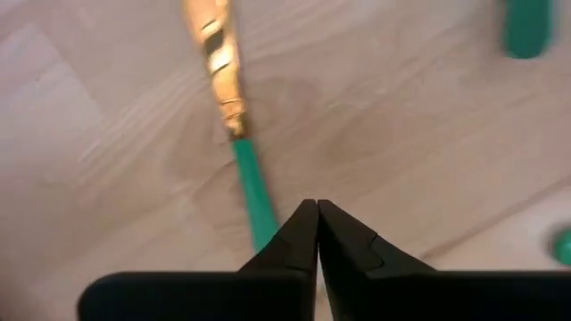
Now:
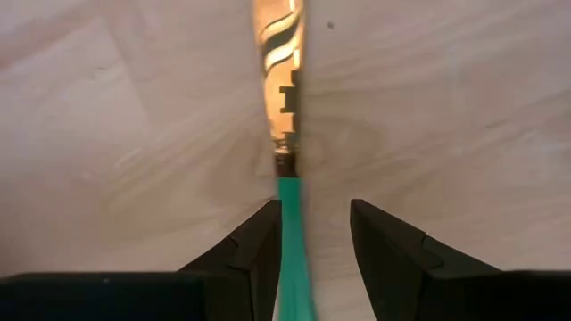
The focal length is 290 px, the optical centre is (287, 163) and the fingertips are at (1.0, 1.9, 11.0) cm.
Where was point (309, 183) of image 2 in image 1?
[262, 142]
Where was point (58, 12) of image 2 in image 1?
out of view
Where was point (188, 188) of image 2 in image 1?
[154, 168]
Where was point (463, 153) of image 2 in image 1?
[387, 92]
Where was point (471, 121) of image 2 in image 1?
[388, 62]
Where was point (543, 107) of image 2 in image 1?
[442, 40]
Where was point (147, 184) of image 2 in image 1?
[113, 172]
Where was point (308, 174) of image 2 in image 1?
[260, 134]
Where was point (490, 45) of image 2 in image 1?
out of view
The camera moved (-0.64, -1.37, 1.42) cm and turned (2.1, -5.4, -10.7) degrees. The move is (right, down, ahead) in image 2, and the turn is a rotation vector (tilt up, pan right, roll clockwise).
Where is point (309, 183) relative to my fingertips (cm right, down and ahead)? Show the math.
In image 1: (262, 142)
Lens distortion: small
With the camera's turn undone = (262, 142) rotated by (-2.1, 5.4, 10.7) degrees = (293, 151)
Parallax in y = 151 - 183 = -32 px
Pixels from centre = 151 - 163 = -12 px
Depth = (focal length × move down - pixels from centre × move ahead) / parallax = (290 × (-1.37) - (-12) × 1.42) / (-32) = (-397.3 - (-17.04)) / (-32) = -380.26 / (-32) = 11.9 cm
Right of the camera = (x - centre x) × depth / focal length = (309 - 287) × 11.9 / 290 = 0.9 cm
Down from the camera = (y - centre y) × depth / focal length = (183 - 163) × 11.9 / 290 = 0.8 cm
From the fingertips = (right, down, depth) - fingertips = (0.9, 0.8, 11.9) - (1.0, 1.9, 11.0) = (-0.1, -1.1, 0.9) cm
Would the fingertips close on that exact spot? maybe
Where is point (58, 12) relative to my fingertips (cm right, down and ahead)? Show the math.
In image 1: out of view, so can't triangulate
Estimated depth ≈ 11.5 cm
Right of the camera ≈ -9.2 cm
Down from the camera ≈ -6.1 cm
From the fingertips = (right, down, depth) - fingertips = (-9.2, -6.1, 11.5) - (1.0, 1.9, 11.0) = (-10.2, -8.0, 0.5) cm
Would the fingertips close on that exact spot? no
